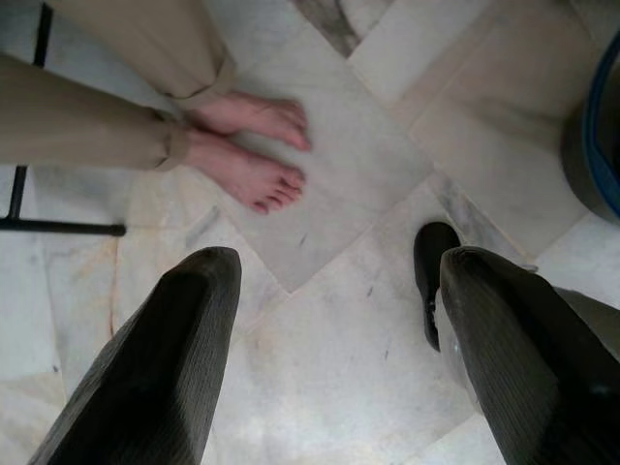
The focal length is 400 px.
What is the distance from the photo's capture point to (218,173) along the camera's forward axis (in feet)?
2.106

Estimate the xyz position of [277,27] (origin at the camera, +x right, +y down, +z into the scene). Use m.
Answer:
(-0.059, -0.347, 0.673)

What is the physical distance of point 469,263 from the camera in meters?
0.087

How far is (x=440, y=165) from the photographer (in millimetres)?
620

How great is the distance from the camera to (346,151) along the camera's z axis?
648 mm

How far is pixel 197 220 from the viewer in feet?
2.312

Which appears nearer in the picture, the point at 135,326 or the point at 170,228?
the point at 135,326

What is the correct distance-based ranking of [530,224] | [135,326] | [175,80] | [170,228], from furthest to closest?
[170,228]
[530,224]
[175,80]
[135,326]

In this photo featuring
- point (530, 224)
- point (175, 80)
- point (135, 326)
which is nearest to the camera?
point (135, 326)

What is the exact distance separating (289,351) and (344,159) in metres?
0.338

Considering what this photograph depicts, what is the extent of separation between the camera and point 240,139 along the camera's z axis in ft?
2.198

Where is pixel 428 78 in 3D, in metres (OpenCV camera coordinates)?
(0.186, -0.240, 0.623)

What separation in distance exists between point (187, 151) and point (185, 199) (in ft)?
0.441

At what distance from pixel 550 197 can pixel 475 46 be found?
260 mm

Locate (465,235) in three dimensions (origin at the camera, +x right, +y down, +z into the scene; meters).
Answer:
(0.240, 0.010, 0.613)

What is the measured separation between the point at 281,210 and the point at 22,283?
0.585 meters

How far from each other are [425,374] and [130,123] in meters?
0.563

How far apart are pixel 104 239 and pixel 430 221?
1.988ft

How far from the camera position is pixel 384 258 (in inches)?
25.05

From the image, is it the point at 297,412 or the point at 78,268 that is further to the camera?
the point at 78,268

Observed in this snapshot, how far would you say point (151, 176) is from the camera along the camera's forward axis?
0.725 metres

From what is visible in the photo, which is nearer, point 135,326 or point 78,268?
point 135,326

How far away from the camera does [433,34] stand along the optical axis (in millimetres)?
622
